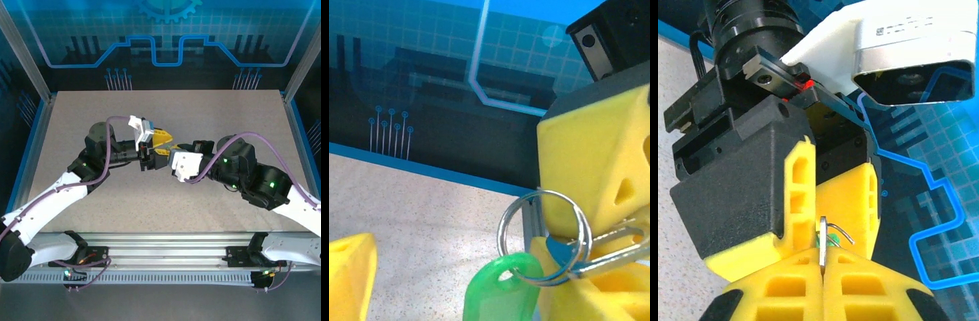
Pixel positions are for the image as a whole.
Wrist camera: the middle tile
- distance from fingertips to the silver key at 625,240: 5 cm.
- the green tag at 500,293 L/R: Right.
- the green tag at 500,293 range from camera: 8 cm.
